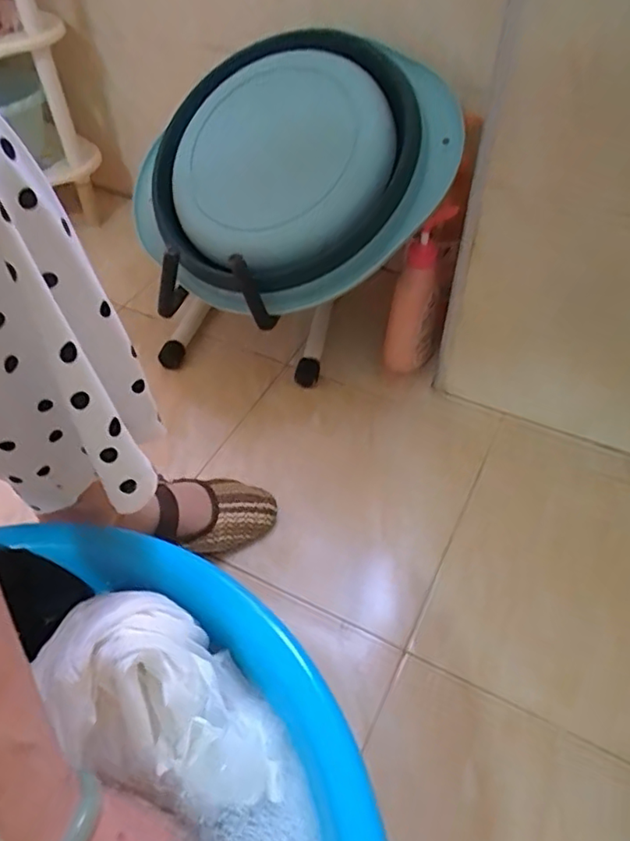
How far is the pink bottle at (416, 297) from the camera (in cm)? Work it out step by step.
Edge pixels: (445, 201), (407, 374)
Real size ≈ 23.0 cm
Apparent size = sqrt((445 - 407)^2 + (374 - 201)^2) = 177 px
Focal length ≈ 580 px
Distance = focal length * real size / apparent size = 580 * 23.0 / 177 = 75.4 cm
